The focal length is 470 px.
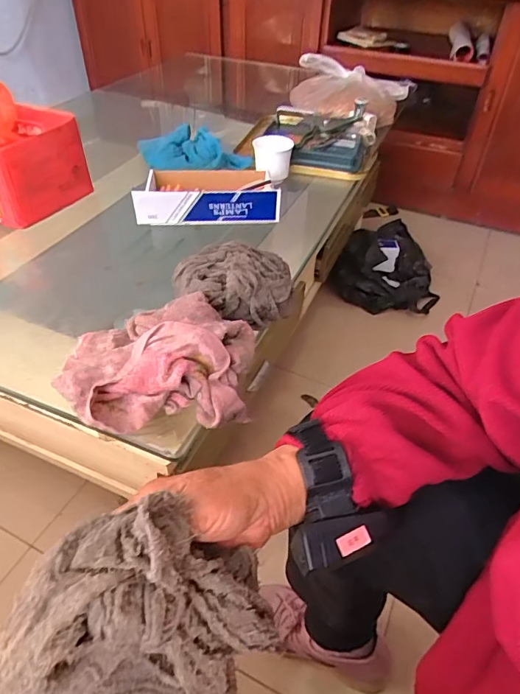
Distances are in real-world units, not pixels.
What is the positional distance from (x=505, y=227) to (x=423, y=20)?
808mm

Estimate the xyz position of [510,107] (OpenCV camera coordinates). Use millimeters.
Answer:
(723, -692, 1354)

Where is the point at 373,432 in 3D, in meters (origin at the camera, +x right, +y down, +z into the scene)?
(0.084, 0.063, 0.346)

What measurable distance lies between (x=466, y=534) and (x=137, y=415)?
1.058 ft

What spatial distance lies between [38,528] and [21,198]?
559mm

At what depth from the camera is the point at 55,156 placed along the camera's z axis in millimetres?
700

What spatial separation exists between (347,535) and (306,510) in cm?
3.4

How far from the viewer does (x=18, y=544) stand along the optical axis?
812mm

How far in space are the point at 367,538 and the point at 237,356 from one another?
222 mm

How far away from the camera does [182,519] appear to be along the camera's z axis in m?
0.27

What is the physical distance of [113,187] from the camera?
1.13m

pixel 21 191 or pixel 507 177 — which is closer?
pixel 21 191

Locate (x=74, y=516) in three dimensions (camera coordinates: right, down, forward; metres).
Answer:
(-0.334, 0.304, 0.843)

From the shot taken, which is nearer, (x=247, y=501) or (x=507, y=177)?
(x=247, y=501)

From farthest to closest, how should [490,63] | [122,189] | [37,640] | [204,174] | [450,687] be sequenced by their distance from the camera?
[490,63], [122,189], [204,174], [450,687], [37,640]

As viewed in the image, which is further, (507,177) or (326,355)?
(507,177)

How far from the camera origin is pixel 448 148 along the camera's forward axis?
1.51 m

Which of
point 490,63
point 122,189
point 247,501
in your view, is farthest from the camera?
point 490,63

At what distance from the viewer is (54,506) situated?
85.2 centimetres

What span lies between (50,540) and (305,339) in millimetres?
719

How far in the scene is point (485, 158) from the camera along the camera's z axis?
1471 millimetres

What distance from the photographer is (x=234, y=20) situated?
1598 millimetres

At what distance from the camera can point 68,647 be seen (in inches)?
8.92
